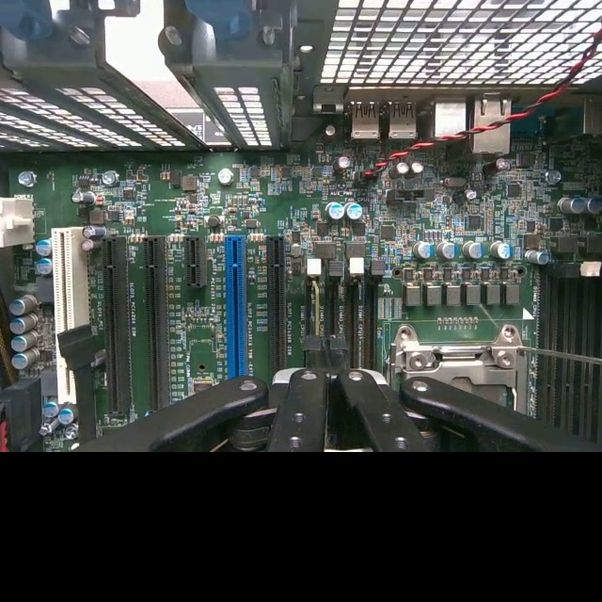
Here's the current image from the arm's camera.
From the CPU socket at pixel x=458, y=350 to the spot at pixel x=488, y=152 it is 10.1 cm.
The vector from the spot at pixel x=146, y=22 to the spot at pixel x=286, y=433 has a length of 9.3 cm.
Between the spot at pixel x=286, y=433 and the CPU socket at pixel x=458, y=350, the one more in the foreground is the spot at pixel x=286, y=433.
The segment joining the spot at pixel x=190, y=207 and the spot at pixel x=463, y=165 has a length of 14.3 cm.
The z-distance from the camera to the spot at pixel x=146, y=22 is 8.1 cm.
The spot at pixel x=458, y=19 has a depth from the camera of 10.1 cm.
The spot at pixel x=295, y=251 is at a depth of 19.0 cm.
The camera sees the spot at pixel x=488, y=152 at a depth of 16.3 cm.
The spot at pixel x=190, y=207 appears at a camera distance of 18.9 cm.
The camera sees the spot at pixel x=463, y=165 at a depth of 19.3 cm.
